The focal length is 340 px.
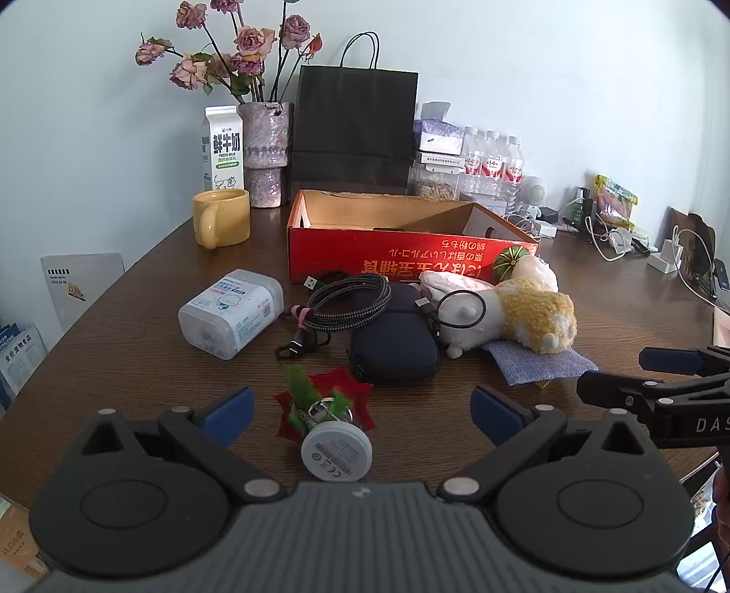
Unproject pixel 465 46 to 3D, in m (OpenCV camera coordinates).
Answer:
(0.255, -0.641, 0.638)

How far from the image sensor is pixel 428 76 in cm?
68.0

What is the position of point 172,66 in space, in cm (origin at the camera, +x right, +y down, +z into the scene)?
(-48.3, -60.5, 60.7)

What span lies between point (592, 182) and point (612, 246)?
223mm

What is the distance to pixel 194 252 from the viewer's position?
477 mm

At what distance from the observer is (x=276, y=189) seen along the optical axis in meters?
0.71

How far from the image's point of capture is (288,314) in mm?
339

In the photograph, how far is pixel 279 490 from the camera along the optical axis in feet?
0.19

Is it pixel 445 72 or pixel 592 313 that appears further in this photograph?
pixel 445 72

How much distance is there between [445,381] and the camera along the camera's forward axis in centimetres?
27.5

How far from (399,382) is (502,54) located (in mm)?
864

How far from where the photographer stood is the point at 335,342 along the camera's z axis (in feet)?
1.02

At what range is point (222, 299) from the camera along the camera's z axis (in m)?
0.28

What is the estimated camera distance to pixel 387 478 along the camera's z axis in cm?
19.2

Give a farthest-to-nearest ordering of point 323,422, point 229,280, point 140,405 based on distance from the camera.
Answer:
point 229,280 → point 140,405 → point 323,422

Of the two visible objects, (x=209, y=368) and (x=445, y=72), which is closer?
(x=209, y=368)

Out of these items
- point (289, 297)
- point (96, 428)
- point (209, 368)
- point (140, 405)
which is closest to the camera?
point (96, 428)

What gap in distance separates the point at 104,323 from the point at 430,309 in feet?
1.14

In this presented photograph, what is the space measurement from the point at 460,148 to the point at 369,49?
32.9 cm

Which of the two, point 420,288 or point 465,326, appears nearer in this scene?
point 465,326

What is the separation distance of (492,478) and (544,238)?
78.9 centimetres

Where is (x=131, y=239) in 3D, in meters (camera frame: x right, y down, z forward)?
(-0.680, -0.192, 0.823)

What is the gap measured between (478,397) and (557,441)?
0.05m
